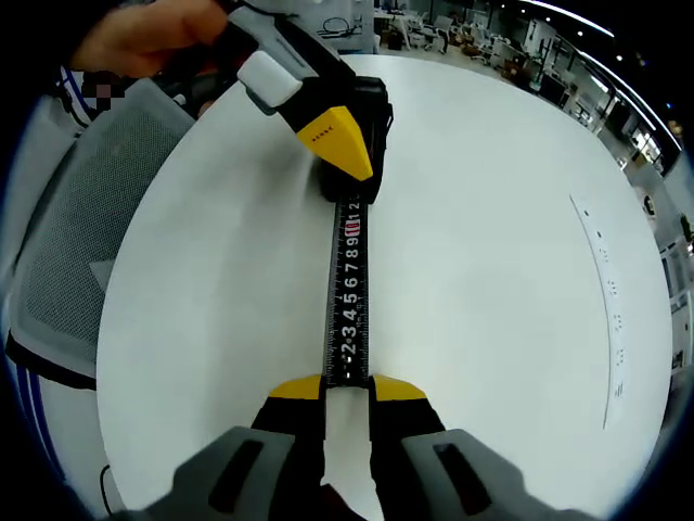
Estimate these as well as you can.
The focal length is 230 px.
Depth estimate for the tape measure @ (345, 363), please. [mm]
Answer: 112 millimeters
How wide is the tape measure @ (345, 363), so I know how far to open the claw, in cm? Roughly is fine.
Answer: 2 centimeters
